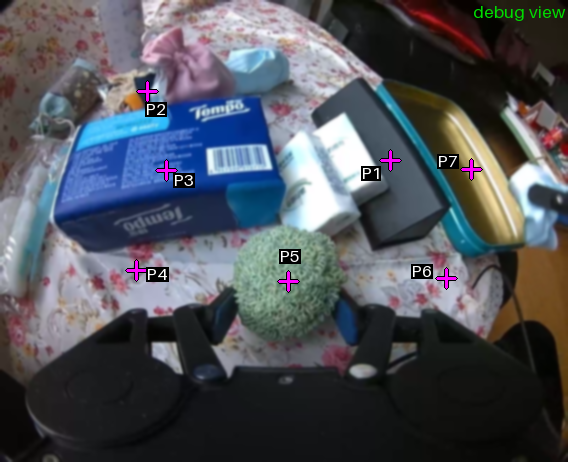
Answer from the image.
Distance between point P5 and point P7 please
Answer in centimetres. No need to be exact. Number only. 41
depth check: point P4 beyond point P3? yes
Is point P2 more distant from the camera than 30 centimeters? no
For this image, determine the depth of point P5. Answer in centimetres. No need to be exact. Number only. 11
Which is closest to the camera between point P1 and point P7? point P1
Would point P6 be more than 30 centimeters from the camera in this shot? no
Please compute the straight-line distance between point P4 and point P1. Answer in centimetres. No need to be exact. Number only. 21
